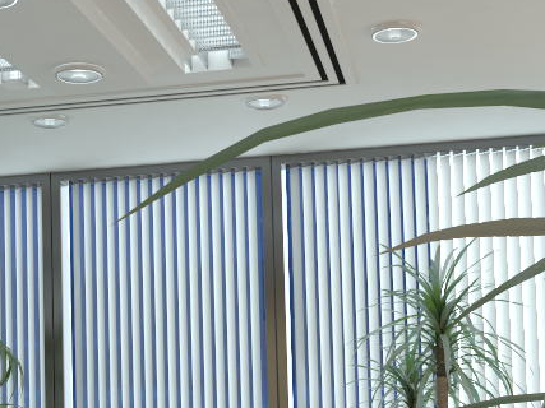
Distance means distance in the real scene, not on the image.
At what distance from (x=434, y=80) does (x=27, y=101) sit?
83.8 inches

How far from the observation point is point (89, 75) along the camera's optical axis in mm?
4942

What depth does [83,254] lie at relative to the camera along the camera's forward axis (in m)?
7.69

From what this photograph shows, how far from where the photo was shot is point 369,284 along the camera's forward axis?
23.9 feet

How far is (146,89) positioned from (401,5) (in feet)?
5.16

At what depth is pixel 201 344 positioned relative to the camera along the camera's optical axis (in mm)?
7434

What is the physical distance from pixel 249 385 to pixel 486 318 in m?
1.58

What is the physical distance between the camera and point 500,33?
5304 mm

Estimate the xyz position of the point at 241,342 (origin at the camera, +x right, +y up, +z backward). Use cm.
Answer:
(-20, -91, -736)

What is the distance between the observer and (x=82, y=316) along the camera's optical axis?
7610 millimetres

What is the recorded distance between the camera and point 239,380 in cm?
735

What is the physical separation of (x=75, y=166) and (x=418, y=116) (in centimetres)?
233

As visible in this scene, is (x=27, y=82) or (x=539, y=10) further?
(x=27, y=82)

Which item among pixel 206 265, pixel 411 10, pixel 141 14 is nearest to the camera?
pixel 141 14

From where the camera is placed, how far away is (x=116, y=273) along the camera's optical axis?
25.0ft

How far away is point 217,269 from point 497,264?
5.91 ft

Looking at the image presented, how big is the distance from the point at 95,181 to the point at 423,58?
115 inches

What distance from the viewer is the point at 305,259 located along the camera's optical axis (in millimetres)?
7398

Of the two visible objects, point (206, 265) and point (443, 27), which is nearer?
point (443, 27)

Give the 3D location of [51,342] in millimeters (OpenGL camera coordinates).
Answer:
(-1482, -924, -7450)

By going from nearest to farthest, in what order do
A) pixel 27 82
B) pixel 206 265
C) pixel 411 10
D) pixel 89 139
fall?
pixel 411 10 → pixel 27 82 → pixel 89 139 → pixel 206 265

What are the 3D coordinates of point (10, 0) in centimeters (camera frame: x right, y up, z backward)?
(-93, 72, -408)

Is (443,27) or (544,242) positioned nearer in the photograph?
(443,27)
